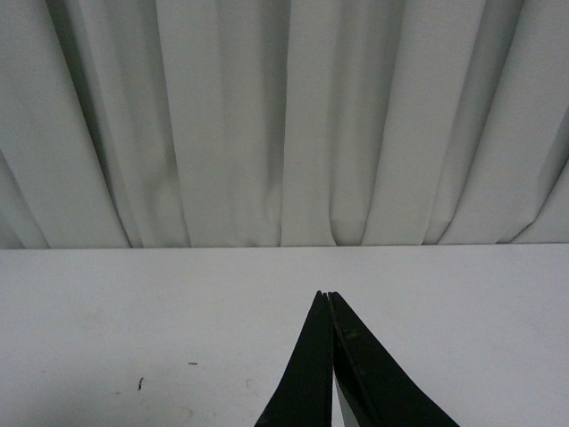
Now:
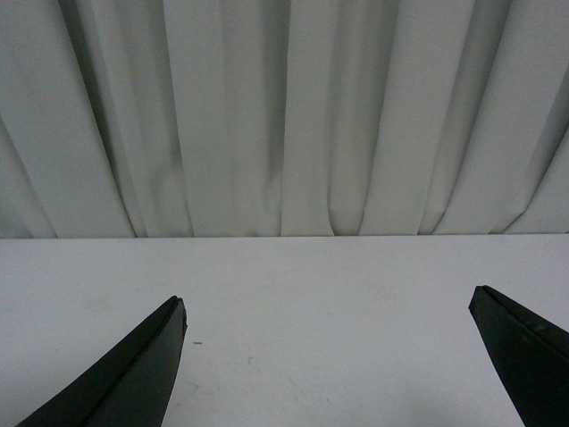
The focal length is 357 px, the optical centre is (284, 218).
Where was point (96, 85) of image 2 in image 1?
[86, 91]
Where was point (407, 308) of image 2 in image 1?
[413, 324]
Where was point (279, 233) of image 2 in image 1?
[279, 243]
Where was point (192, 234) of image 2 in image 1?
[189, 244]
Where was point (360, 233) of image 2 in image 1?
[363, 243]
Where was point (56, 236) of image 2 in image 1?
[48, 246]
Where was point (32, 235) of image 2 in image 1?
[23, 245]
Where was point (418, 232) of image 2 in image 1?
[423, 242]
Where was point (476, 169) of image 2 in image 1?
[485, 177]
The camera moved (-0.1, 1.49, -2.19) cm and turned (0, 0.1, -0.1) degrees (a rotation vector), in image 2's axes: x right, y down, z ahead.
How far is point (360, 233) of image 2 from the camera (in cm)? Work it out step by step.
Same point in image 1: (363, 243)
Lens distortion: small
Without the rotation = (363, 243) rotated by (0, -0.1, 0.1) degrees = (362, 243)
Disparity in y = 243 - 233 = 10 px
Pixels from centre = 243 - 218 = 25 px
Depth = (focal length * move down - pixels from centre * move ahead) / disparity = (357 * 1.49 - 25 * (-2.19)) / 10 = (531.93 - (-54.75)) / 10 = 586.68 / 10 = 58.7 cm
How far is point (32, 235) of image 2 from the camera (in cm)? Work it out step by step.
Same point in image 1: (23, 245)
Lens distortion: small
Without the rotation = (23, 245) rotated by (0, -0.1, 0.1) degrees = (22, 245)
Disparity in x = 22 - 32 = -10 px
Pixels from centre = 22 - 284 = -262 px
Depth = (focal length * move right - pixels from centre * move ahead) / disparity = (357 * (-0.1) - (-262) * (-2.19)) / (-10) = (-35.7 - 573.78) / (-10) = -609.48 / (-10) = 60.9 cm
